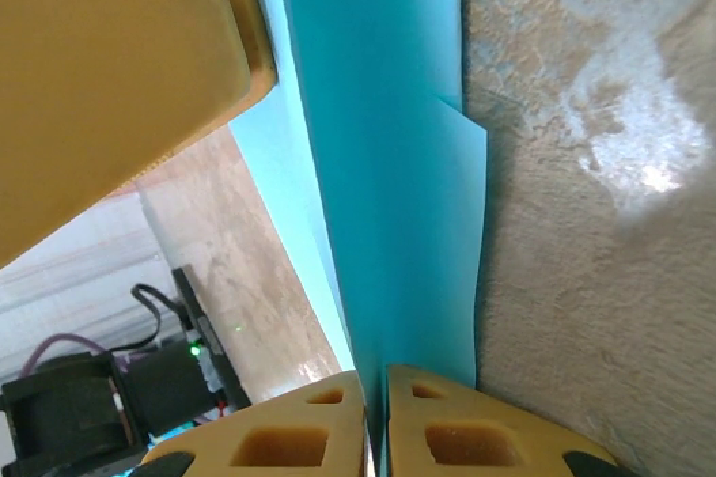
[INFO] gripper tip distance to the light-blue paper sheet at (x=363, y=154) (mm): 47
